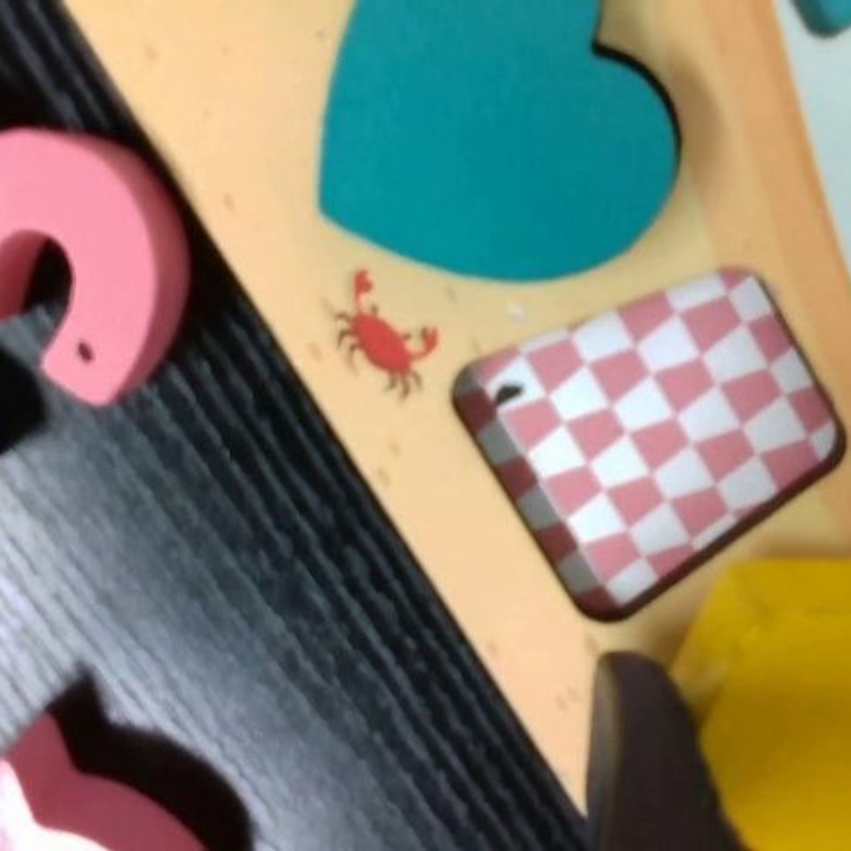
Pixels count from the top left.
To put the red checkered hollow where the board at (x=281, y=302) is, should it go right or left in the photo?
(A) right
(B) left
B
I'm curious, is the red checkered hollow narrower than 7 cm?
(A) No
(B) Yes
B
In screen terms, is the board at (x=281, y=302) up or down from the red checkered hollow?
(A) up
(B) down
A
